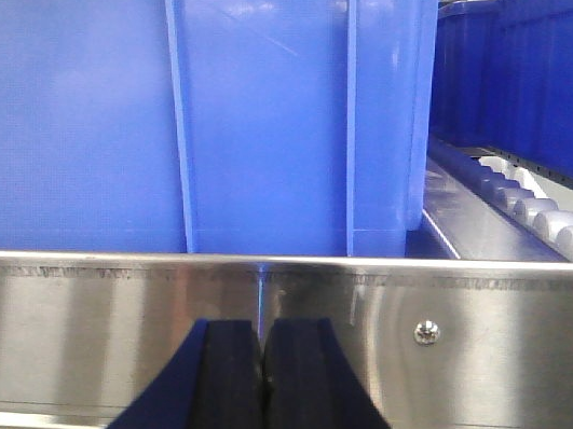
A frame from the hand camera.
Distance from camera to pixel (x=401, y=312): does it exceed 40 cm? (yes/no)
No.

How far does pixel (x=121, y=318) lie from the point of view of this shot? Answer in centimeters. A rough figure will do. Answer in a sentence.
The camera is 20 cm from pixel (x=121, y=318).

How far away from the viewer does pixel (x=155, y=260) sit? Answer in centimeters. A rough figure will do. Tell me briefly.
20 cm or so.

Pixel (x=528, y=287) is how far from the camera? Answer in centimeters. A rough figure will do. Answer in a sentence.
The camera is 20 cm from pixel (x=528, y=287).

